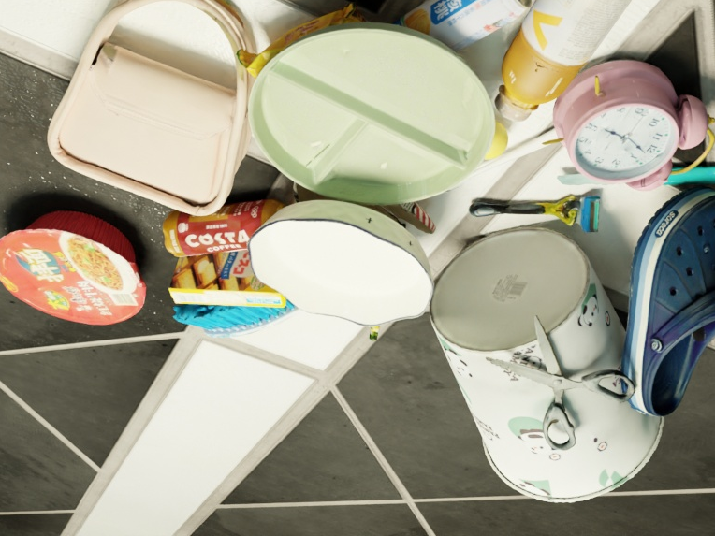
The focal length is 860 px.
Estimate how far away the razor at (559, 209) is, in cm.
95.4
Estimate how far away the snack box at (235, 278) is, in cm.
104.5
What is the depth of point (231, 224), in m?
0.978
